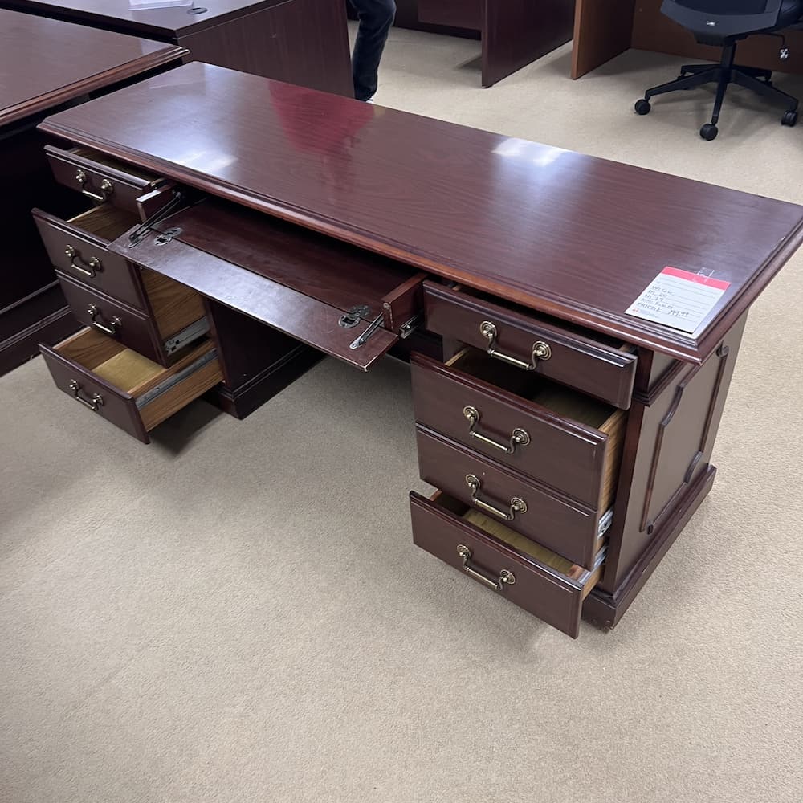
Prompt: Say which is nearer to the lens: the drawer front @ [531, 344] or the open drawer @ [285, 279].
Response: The drawer front

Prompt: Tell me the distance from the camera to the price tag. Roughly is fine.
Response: ~172 centimetres

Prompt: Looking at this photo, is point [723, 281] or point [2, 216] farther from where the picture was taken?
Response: Point [2, 216]

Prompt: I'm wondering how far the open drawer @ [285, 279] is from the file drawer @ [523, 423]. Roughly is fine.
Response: ~52 centimetres

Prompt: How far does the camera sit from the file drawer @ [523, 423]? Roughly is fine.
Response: ~185 centimetres

